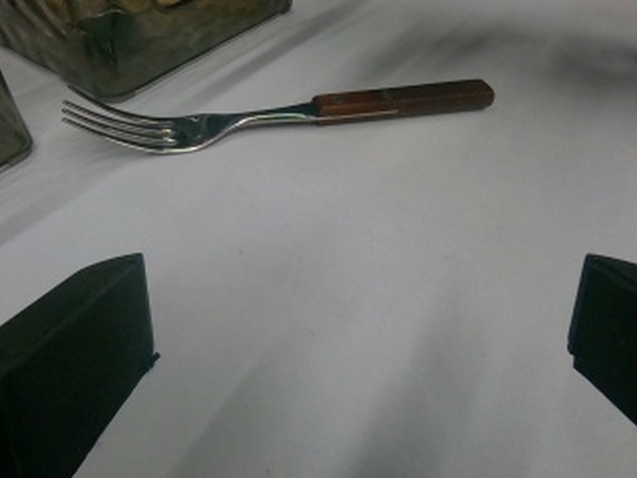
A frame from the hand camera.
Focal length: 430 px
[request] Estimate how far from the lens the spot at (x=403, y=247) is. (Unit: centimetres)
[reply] around 16.2 centimeters
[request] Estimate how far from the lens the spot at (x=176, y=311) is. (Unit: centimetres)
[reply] around 13.5 centimeters
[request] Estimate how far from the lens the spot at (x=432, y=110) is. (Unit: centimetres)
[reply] around 21.8 centimeters
